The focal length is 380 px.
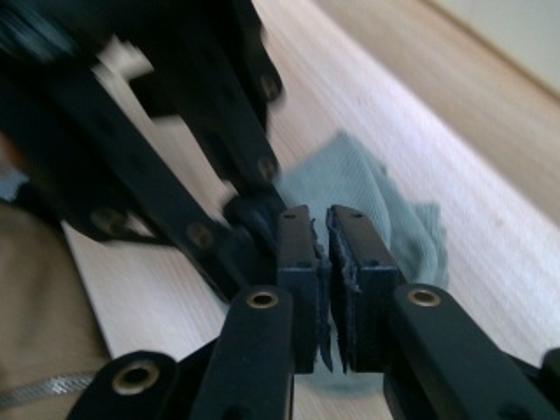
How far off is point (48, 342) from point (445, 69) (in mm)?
232

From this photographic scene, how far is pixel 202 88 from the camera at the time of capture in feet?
0.329

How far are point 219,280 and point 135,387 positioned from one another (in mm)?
57

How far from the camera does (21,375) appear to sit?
0.580 ft

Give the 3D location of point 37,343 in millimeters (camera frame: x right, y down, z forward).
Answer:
(-115, 64, 182)

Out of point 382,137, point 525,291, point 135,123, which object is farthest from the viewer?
point 135,123

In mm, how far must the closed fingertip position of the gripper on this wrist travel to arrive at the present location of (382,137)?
83

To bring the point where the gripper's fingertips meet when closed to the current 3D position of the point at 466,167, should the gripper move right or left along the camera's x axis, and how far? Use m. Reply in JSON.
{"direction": "right", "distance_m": 0.070}

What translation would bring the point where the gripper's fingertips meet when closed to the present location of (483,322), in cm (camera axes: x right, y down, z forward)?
(6.4, 3.5, 2.6)

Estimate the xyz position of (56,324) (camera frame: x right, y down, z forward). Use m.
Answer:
(-0.108, 0.056, 0.185)

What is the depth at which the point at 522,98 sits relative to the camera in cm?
16.9

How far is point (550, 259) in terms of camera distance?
142 mm

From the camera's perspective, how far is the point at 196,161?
18.8 centimetres

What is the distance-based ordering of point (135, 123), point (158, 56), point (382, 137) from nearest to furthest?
point (158, 56)
point (382, 137)
point (135, 123)

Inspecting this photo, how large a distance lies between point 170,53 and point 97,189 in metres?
0.040

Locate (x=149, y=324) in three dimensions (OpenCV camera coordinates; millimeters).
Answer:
(-55, 48, 160)

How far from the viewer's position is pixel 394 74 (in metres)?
0.187

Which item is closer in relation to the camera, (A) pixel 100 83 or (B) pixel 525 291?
(A) pixel 100 83

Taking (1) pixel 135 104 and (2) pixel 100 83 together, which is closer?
(2) pixel 100 83

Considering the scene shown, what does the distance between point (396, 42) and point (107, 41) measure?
0.158 m

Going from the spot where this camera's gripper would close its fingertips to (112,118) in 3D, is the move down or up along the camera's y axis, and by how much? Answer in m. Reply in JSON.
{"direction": "up", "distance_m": 0.026}

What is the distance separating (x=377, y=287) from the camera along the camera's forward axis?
6.4cm

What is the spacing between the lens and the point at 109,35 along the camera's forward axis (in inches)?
3.10

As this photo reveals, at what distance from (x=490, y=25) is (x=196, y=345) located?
0.624 ft

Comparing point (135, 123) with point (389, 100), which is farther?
point (135, 123)

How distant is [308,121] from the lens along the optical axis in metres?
0.185

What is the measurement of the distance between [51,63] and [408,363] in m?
0.083
